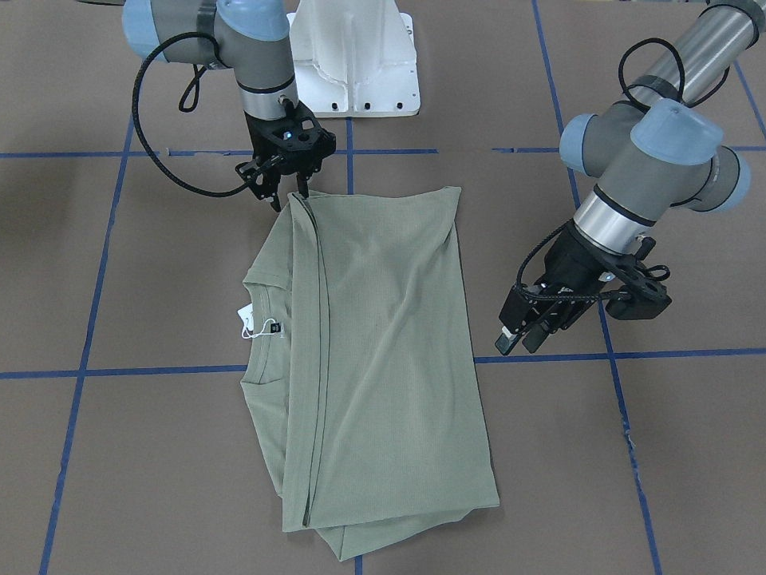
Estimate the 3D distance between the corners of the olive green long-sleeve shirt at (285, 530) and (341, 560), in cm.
8.2
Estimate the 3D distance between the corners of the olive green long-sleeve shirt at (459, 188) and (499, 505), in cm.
50.8
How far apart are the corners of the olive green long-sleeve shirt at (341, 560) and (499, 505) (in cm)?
22.1
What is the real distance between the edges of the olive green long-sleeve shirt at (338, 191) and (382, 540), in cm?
54.7
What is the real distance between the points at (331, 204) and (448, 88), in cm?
35.6
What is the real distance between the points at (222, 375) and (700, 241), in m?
0.831
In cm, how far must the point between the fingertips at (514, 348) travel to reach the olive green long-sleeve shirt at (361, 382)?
23.2
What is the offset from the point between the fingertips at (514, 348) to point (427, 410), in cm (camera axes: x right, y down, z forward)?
-10.7, 9.9, 8.6
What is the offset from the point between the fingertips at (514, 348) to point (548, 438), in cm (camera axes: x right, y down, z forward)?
7.1, 14.1, 9.2
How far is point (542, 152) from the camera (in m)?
1.016
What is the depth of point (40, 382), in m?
0.805
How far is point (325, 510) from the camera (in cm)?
74.7
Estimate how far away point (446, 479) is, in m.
0.737
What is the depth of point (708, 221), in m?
0.970
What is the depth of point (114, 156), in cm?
97.1
